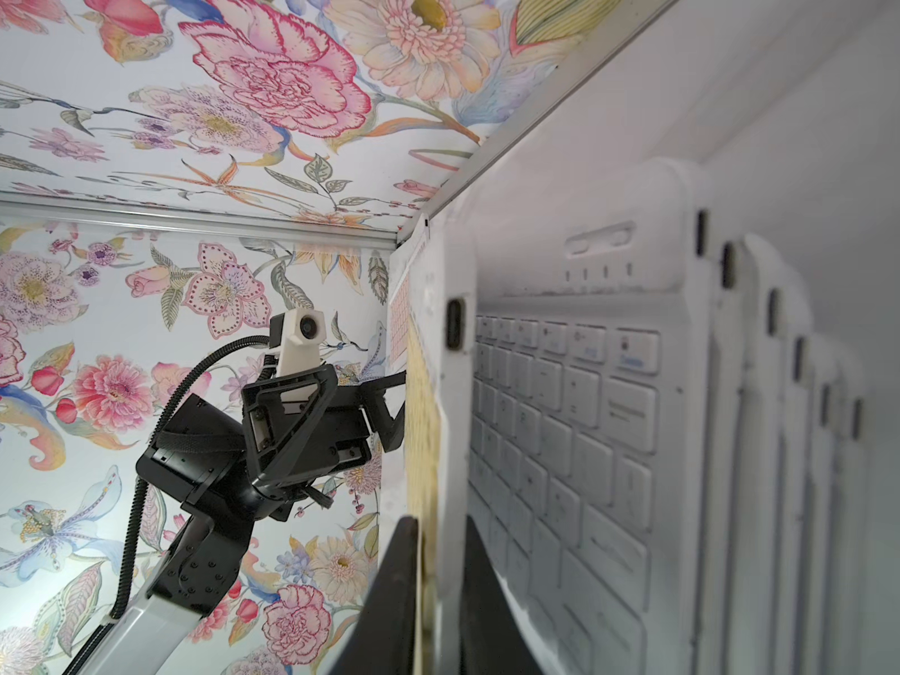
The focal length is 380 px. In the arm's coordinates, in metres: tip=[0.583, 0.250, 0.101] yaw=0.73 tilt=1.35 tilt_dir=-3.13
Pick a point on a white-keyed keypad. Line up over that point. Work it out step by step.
White-keyed keypad: at (558, 420)
Going straight down, the gripper lands at: (580, 528)
Offset right in the image ≈ -0.006 m
Offset up in the image ≈ 0.028 m
Image right, in the arm's axes = (cos(yaw), sin(yaw)) = (cos(0.73), sin(0.73)) = (0.745, 0.667)
Image up, in the arm's axes = (-sin(yaw), cos(yaw)) = (-0.667, 0.745)
Move = offset right * image right + offset up * image up = -0.006 * (0.745, 0.667) + 0.028 * (-0.667, 0.745) = (-0.023, 0.017) m
Target = tip + move = (0.583, 0.250) + (-0.023, 0.017) = (0.560, 0.267) m
Distance to move = sqrt((-0.023)^2 + 0.017^2) = 0.029 m
Lined up before the move (within 0.02 m)? 0.029 >= 0.02, so no
